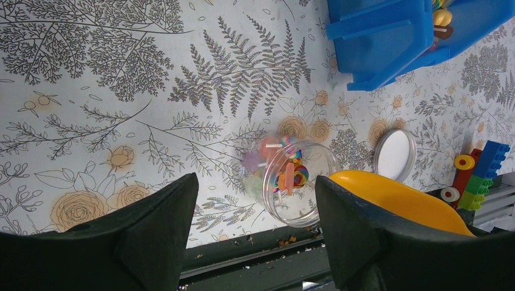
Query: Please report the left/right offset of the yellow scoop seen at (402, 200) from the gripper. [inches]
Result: 5.0 in to the right
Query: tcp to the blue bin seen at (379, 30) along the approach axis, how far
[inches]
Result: 5.7 in
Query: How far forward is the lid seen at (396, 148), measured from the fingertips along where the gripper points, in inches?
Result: 6.6 in
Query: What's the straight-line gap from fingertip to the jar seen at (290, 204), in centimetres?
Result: 17.9 cm
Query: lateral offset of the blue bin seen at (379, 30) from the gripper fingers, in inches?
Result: 4.3 in to the right
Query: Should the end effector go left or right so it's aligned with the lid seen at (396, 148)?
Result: right
